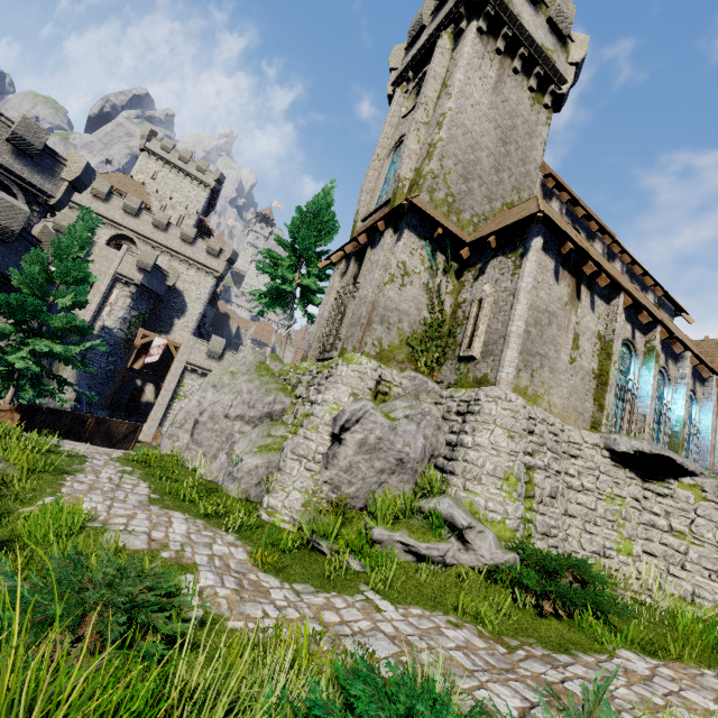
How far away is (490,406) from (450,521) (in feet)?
11.4

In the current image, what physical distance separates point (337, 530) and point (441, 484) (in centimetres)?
319

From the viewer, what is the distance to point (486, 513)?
319 inches

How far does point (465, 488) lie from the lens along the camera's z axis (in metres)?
8.55

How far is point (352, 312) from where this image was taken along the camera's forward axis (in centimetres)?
1333

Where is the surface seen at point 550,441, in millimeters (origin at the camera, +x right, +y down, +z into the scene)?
(5578, 2405, 10469)

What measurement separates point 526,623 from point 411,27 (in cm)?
2629

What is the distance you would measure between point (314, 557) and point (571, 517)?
7664mm

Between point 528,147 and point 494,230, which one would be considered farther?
point 528,147

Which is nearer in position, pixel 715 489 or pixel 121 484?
pixel 121 484

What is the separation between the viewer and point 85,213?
55.1 feet

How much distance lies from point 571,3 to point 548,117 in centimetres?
535

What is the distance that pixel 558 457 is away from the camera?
10609 millimetres

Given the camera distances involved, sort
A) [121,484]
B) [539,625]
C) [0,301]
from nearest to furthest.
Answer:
[539,625]
[121,484]
[0,301]

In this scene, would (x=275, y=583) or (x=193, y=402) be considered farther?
(x=193, y=402)

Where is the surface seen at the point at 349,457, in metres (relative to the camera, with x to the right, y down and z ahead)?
(-0.24, 2.45, 8.97)

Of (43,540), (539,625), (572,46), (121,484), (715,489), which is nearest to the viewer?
(43,540)

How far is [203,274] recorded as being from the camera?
43.1 m

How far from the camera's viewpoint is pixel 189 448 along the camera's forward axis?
1312cm

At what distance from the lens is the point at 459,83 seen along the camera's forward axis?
582 inches

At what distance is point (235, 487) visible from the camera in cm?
1008

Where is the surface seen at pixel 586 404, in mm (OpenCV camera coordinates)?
(7955, 1591, 12570)

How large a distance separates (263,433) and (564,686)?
967 cm
